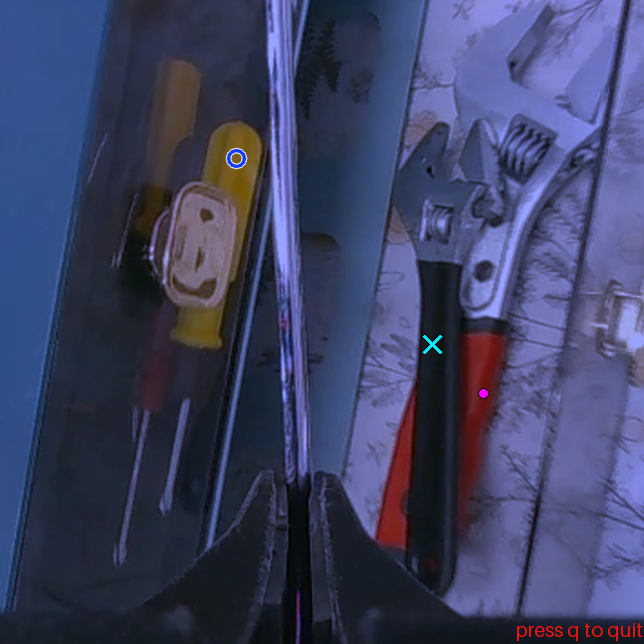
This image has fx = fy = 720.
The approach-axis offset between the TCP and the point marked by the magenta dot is 9.9 centimeters.
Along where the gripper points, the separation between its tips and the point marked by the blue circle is 14.5 centimeters.
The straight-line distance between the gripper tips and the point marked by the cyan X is 14.4 centimeters.
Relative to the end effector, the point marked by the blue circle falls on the left.
